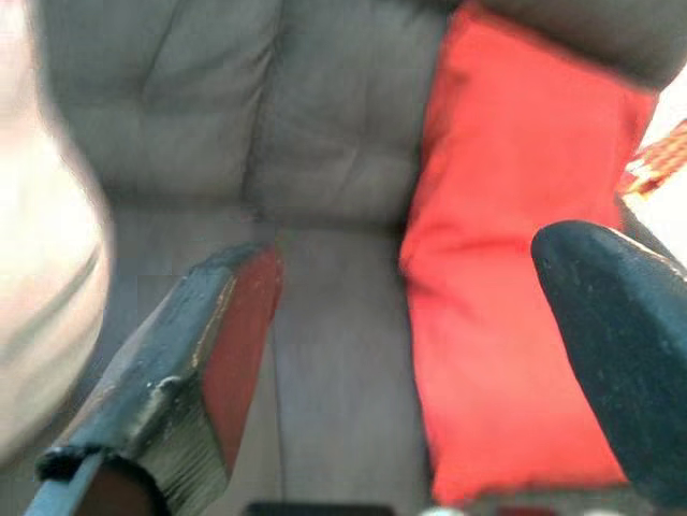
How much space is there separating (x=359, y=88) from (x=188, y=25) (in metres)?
0.218

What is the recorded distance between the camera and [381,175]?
2.109ft

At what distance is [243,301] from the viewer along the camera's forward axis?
0.245ft

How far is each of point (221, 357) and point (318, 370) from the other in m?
0.437

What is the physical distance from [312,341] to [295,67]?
1.125 feet

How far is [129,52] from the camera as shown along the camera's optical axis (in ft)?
1.544

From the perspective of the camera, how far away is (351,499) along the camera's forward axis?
418mm

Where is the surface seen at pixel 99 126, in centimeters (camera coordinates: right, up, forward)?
(-27.6, 14.1, 49.1)

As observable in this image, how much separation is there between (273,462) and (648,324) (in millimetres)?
416

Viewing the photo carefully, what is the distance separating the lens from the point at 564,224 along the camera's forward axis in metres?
0.094

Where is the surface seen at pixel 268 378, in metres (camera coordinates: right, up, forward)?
(-0.079, -0.139, 0.465)

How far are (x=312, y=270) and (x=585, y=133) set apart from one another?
436 millimetres

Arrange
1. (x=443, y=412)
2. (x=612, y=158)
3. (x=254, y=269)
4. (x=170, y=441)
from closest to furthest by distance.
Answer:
(x=170, y=441), (x=254, y=269), (x=443, y=412), (x=612, y=158)

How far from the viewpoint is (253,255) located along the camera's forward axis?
0.082 meters

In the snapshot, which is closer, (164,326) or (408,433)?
(164,326)

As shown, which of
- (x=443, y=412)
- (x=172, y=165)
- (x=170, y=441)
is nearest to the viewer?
(x=170, y=441)

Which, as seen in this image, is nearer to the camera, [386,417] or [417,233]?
[386,417]

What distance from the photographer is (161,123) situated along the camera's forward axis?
51.9cm

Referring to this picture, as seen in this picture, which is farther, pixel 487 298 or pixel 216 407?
pixel 487 298

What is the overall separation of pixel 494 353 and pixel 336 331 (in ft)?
0.599

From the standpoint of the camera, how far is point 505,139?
56.6 cm

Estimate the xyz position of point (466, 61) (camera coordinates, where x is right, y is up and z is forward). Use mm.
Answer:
(164, 247, 566)

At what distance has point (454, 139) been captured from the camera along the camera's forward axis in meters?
0.569
